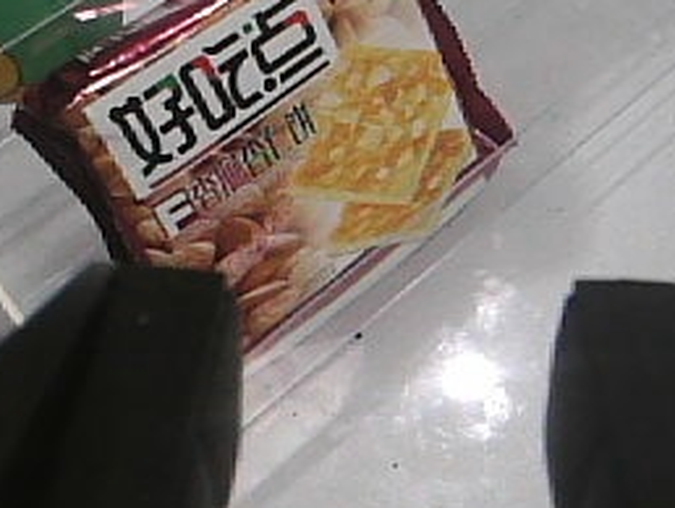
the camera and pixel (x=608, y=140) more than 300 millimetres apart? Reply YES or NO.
YES.
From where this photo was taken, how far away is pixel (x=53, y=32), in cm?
Around 39 centimetres.
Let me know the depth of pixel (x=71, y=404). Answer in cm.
Around 10 centimetres.
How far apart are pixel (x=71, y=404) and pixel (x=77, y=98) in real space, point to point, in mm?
Around 288 millimetres.
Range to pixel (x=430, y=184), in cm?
Around 46 centimetres.
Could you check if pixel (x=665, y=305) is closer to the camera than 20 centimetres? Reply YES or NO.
YES.
